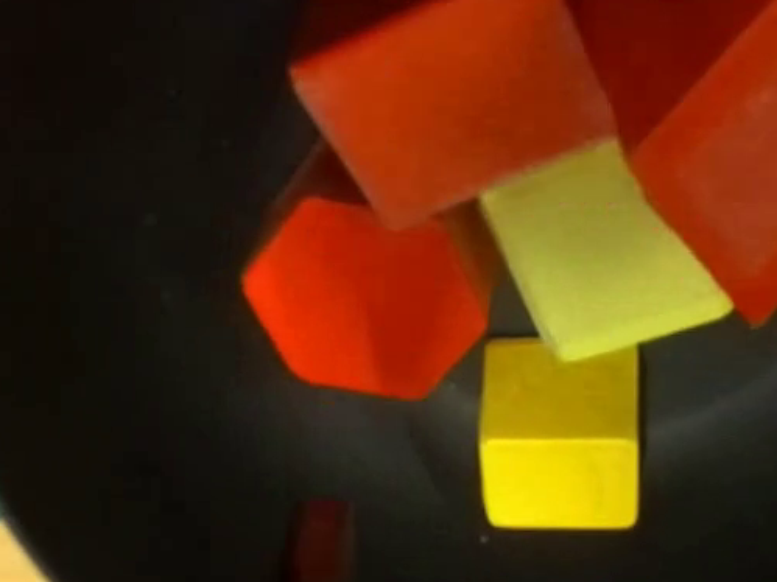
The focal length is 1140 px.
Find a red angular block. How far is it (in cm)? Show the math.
Location: (366, 293)
Endpoints: (268, 240), (466, 352)
Size in pixels = √((466 - 268)² + (352 - 240)²) = 227 px
Physical size ≈ 3.6 cm
Depth = focal length · physical size / size in pixels = 1140 · 3.6 / 227 = 18.1 cm
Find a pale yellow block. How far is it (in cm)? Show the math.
Location: (559, 405)
Endpoints: (480, 434), (637, 434)
Size in pixels = 637 - 480 = 157 px
Physical size ≈ 2.7 cm
Depth = focal length · physical size / size in pixels = 1140 · 2.7 / 157 = 19.6 cm
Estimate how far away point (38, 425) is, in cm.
16.6
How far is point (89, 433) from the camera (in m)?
0.177
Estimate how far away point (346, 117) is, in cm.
14.5
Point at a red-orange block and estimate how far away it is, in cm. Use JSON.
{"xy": [449, 91], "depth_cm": 14.3}
